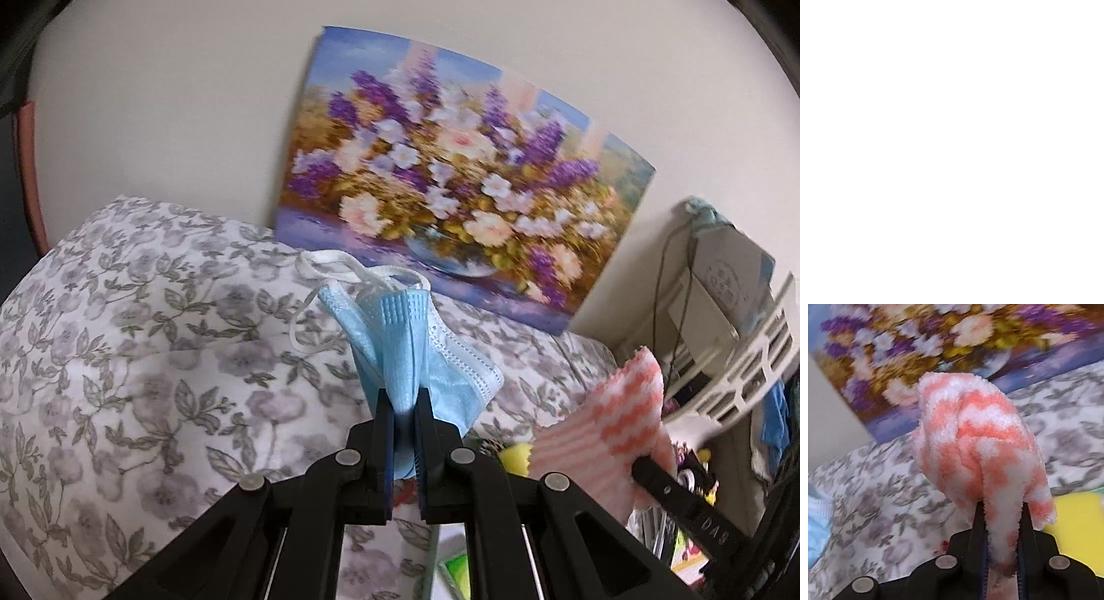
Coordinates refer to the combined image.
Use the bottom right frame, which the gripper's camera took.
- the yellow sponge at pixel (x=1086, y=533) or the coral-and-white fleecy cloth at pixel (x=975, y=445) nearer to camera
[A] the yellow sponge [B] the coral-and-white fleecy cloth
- [B]
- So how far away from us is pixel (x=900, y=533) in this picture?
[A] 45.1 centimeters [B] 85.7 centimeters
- [A]
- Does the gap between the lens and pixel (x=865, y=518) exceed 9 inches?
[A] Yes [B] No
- [A]
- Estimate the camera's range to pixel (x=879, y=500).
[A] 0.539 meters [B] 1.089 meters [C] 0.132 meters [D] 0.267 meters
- [A]
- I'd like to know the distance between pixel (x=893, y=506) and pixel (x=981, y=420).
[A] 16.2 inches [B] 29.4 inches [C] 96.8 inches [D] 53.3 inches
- [A]
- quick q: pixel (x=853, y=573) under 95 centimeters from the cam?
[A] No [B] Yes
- [B]
